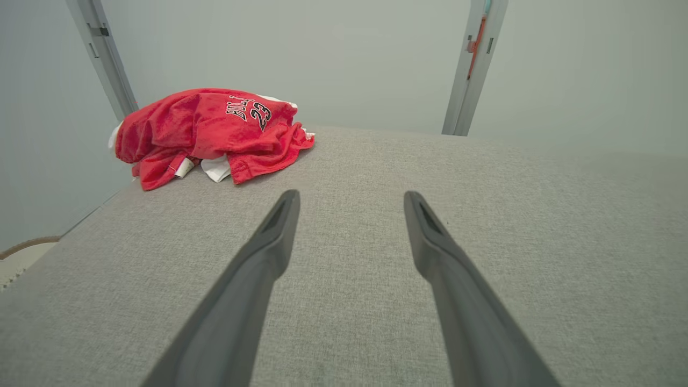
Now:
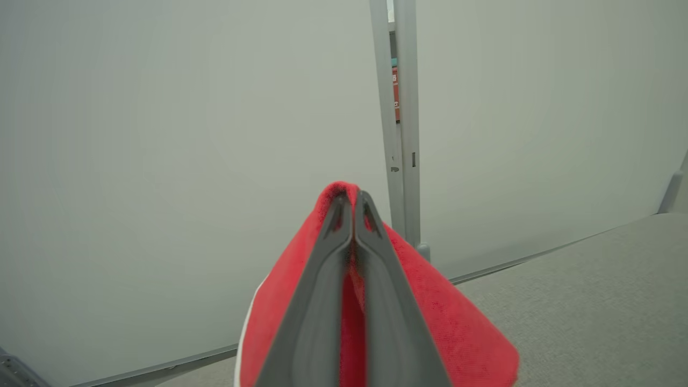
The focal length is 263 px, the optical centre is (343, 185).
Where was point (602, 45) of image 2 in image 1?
out of view
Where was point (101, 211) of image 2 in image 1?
[233, 13]
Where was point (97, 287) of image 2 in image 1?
[213, 81]
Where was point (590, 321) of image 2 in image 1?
[595, 157]
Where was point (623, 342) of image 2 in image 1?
[617, 169]
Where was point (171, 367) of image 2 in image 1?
hidden
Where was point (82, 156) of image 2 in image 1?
out of view
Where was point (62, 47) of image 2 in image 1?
out of view
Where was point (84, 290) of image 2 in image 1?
[204, 80]
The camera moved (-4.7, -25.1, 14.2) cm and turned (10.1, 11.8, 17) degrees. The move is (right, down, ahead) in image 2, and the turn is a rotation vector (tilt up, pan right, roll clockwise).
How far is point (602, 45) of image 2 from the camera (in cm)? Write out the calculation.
Same point in image 1: out of view, so can't triangulate
Depth ≈ 55.6 cm
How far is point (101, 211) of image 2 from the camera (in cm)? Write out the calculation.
Same point in image 1: (233, 13)
Lens distortion: too large to triangulate
Depth ≈ 48.3 cm
